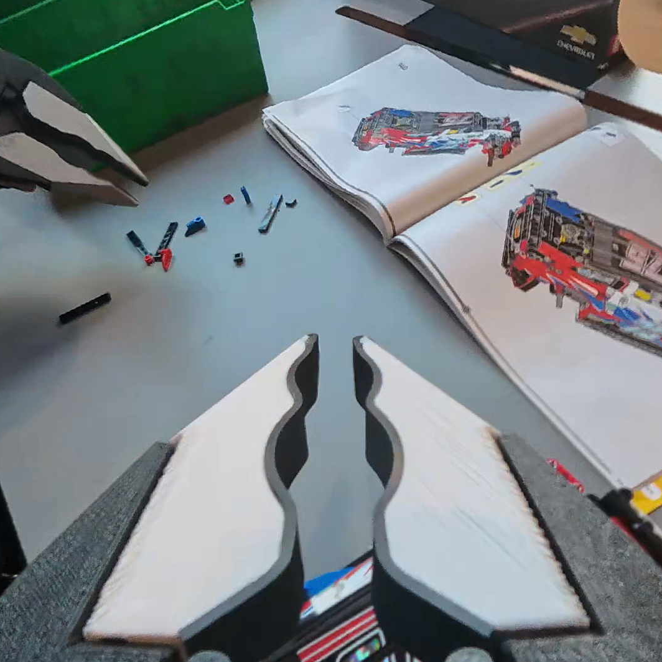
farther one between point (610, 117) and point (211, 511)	Point (610, 117)
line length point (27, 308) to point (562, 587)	520 mm
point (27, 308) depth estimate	477 mm
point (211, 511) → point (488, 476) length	47 mm
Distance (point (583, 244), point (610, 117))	175 mm
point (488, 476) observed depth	84 mm
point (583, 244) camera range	355 mm
